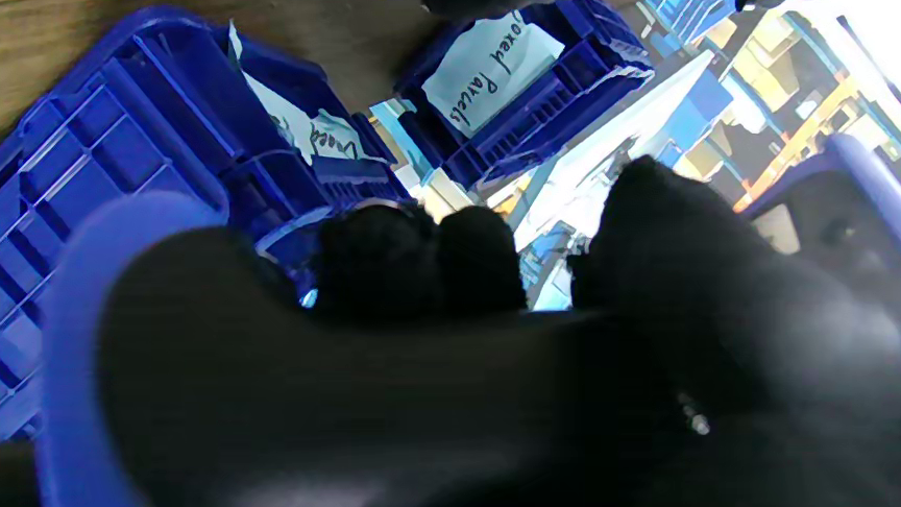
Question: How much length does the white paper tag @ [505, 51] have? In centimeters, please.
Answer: 12.9 cm

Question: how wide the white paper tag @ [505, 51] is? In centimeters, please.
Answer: 7.9 cm

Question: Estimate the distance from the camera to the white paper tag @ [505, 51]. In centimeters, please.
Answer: 53.4 cm

